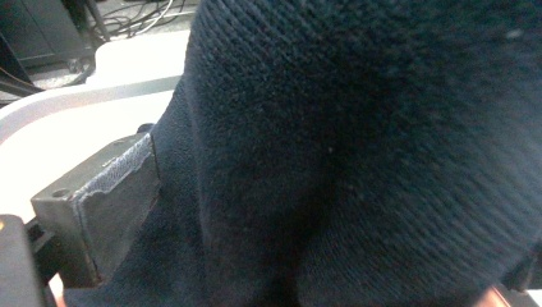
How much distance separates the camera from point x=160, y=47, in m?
0.361 m
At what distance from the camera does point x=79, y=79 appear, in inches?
49.8 in
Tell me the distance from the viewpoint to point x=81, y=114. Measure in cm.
15.6 cm
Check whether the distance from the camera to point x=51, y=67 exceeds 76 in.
no
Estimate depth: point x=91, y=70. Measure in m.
1.314 m
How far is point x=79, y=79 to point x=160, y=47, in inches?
46.5 in
